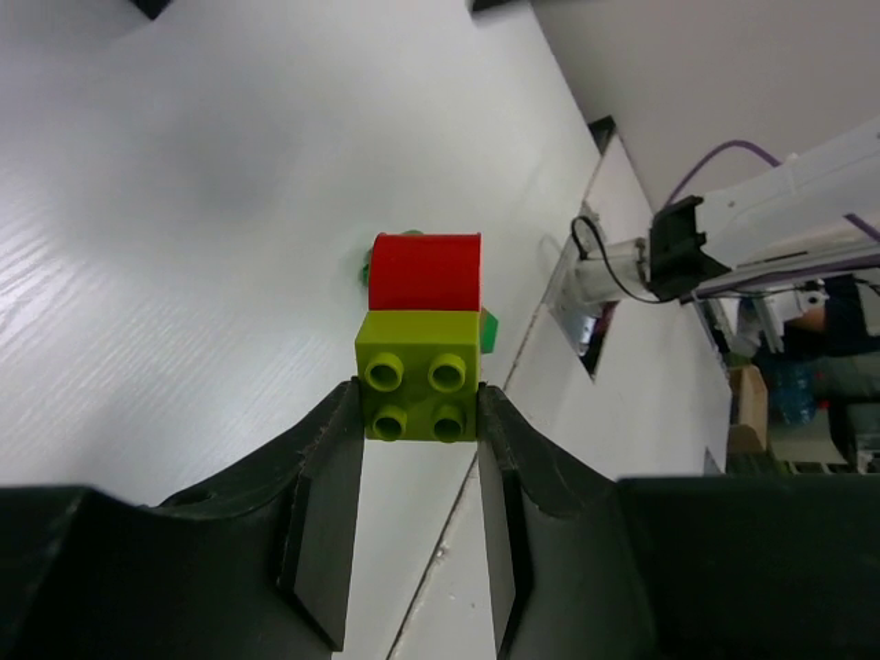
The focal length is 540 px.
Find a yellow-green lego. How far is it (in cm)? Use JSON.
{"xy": [418, 398], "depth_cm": 14.3}
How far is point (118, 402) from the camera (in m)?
0.261
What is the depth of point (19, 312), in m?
0.237
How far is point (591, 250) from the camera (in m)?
0.648
